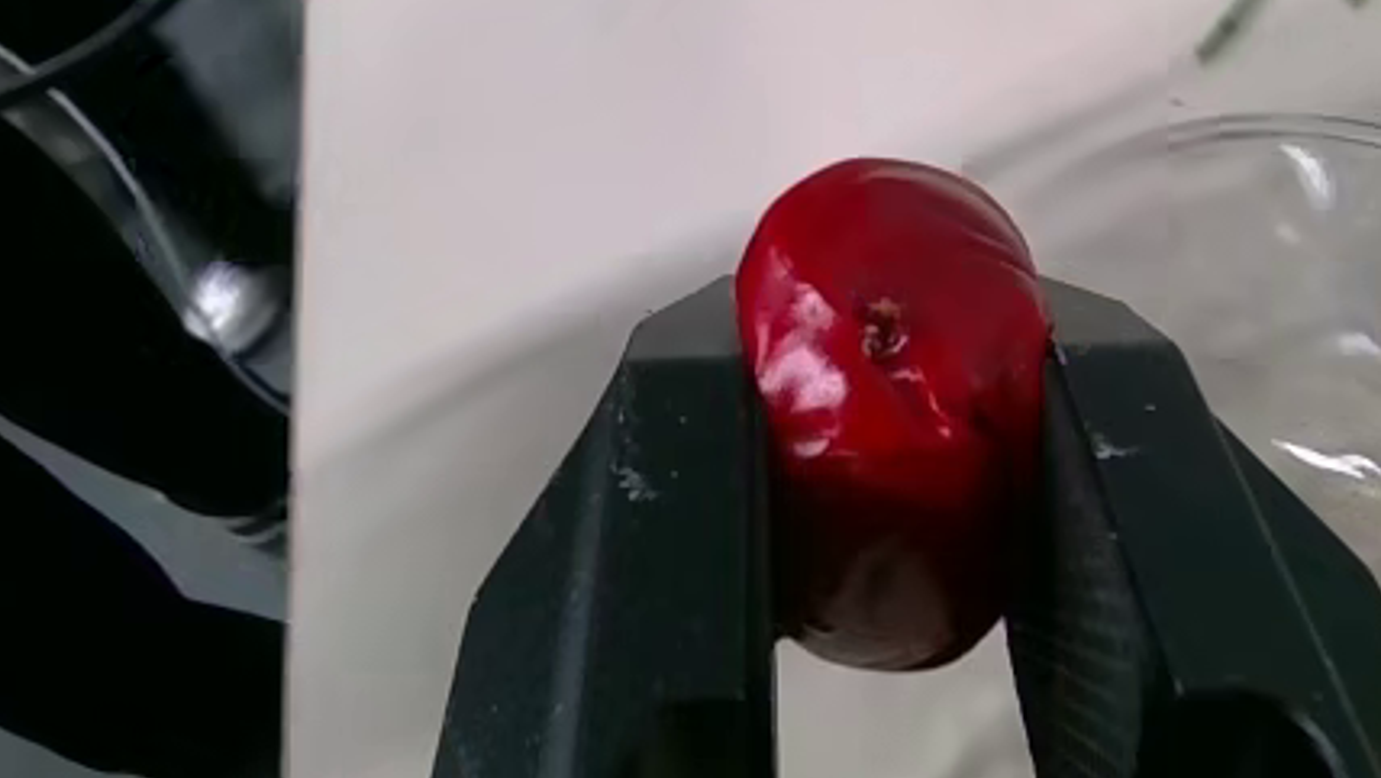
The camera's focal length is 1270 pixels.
A ruler laid along the single red cherry near x=885, y=395 would read about 3.2 cm.
A grasp on the single red cherry near x=885, y=395 requires a jaw opening of about 1.6 cm.
Relative to the camera, the single red cherry near x=885, y=395 sits at a depth of 7.2 cm.
